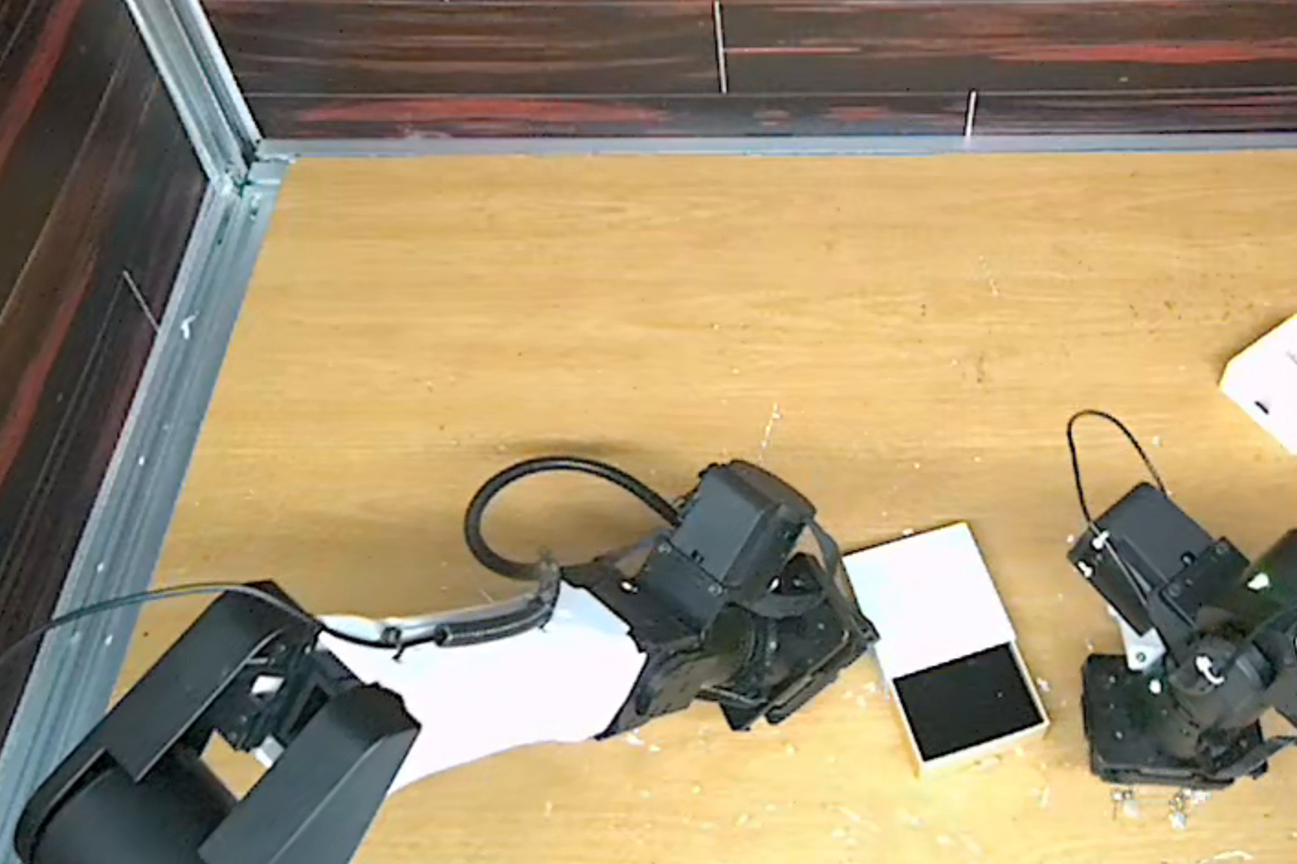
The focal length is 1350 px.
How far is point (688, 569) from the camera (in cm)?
72.0
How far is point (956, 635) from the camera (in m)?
0.896
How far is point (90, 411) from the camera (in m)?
1.039
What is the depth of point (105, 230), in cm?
105.2
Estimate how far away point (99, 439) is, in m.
1.068
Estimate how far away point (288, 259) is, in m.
1.155
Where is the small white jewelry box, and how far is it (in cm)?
(1296, 386), 103.0 cm
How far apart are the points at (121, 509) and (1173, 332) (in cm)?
84.6
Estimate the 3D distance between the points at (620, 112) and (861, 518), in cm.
45.4
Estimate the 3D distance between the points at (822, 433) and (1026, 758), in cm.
28.2
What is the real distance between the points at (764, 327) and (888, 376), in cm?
11.2
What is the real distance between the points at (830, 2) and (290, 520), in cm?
58.3
